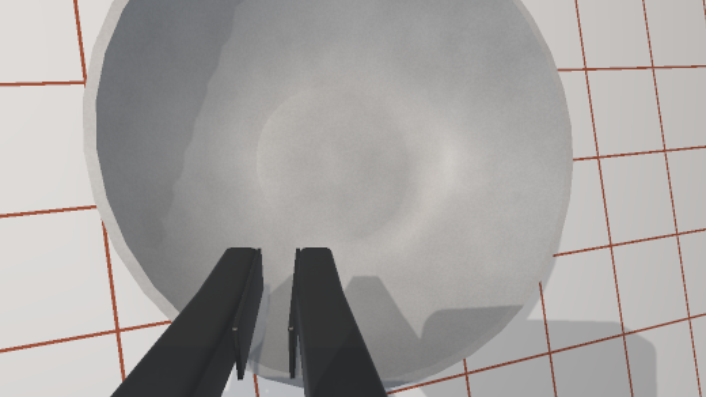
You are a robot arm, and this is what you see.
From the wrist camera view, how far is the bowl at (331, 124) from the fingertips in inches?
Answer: 2.8
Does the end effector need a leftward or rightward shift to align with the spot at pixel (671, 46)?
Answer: right
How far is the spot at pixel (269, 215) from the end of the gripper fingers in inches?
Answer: 1.6
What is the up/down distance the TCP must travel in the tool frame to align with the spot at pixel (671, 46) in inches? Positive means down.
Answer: -2.5
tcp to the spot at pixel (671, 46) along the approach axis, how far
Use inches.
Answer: 4.8
